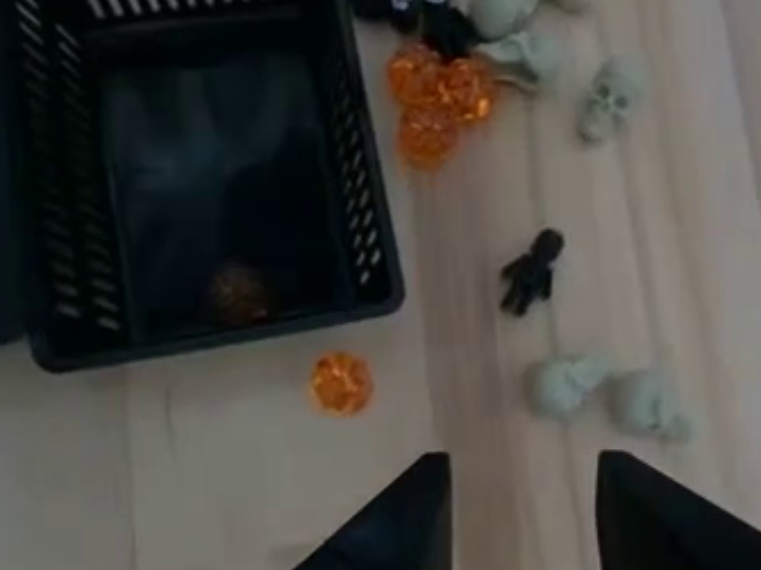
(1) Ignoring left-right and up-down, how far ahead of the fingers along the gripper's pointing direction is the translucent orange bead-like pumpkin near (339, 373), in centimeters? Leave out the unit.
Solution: 15.5
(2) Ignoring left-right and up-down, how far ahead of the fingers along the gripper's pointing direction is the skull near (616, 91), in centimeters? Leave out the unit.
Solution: 21.5
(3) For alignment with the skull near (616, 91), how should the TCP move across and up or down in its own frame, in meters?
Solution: 0.056 right, 0.052 up
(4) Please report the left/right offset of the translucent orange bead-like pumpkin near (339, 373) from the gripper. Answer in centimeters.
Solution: 5.0 left
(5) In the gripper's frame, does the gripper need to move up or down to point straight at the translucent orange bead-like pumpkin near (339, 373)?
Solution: down
